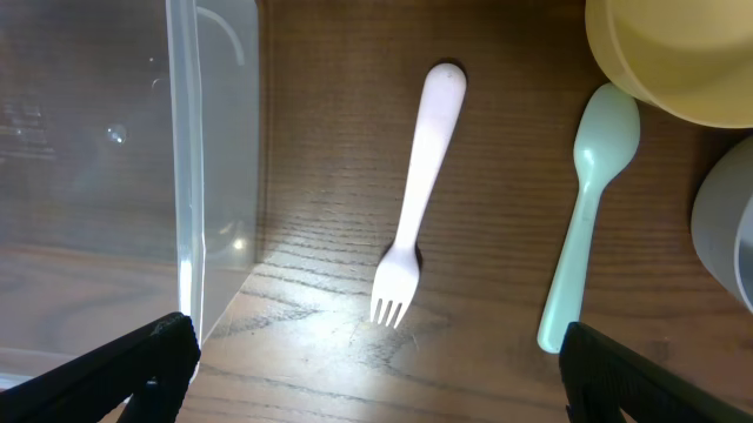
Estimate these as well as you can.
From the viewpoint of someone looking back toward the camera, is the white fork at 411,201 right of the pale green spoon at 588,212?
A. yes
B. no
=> A
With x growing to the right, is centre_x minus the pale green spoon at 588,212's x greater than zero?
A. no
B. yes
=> A
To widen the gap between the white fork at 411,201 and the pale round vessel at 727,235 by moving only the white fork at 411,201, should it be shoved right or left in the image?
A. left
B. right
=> A
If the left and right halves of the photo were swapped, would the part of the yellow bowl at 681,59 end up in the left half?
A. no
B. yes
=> B
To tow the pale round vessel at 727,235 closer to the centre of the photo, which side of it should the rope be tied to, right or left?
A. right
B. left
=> B
